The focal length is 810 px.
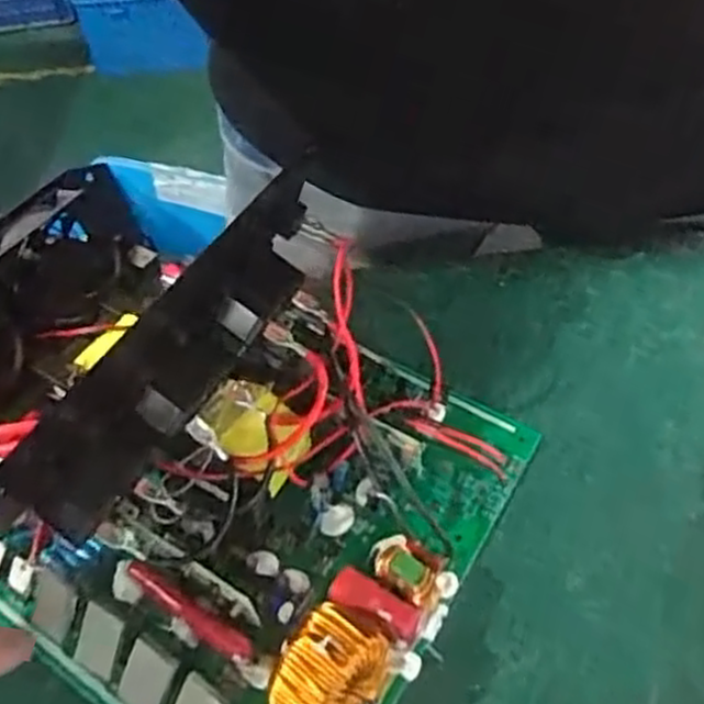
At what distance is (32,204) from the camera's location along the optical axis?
41.1 cm

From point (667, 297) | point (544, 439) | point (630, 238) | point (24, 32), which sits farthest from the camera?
point (24, 32)

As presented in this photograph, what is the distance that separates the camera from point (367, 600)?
0.31m

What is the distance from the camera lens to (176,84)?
202.6 centimetres

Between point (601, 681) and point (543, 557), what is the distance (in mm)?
48

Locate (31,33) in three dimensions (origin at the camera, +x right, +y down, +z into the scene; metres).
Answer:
(-0.910, -0.899, 2.168)

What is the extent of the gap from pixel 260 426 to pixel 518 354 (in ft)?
0.47

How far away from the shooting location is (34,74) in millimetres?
2050

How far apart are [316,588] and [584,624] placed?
10.3 centimetres

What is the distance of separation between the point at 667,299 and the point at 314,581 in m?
0.23

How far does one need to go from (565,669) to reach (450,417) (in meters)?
0.11

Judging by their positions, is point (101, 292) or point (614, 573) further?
point (101, 292)

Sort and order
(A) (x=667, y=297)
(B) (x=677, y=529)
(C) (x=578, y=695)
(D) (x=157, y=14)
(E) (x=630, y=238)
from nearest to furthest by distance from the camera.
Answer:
(C) (x=578, y=695) → (B) (x=677, y=529) → (A) (x=667, y=297) → (E) (x=630, y=238) → (D) (x=157, y=14)

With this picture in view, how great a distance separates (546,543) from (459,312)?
0.13m

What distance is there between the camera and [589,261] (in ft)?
1.46

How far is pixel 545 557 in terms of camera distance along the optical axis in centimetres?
34.7

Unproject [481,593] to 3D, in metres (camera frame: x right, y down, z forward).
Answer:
(0.051, 0.092, 0.339)

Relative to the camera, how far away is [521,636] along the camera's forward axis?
0.33m

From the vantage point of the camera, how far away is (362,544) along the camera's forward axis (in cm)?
35.2

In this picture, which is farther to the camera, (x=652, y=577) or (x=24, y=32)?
(x=24, y=32)

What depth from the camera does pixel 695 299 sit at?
16.54 inches

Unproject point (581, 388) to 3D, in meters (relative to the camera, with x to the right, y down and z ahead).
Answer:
(0.110, 0.015, 0.398)

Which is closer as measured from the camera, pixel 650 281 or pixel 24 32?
pixel 650 281
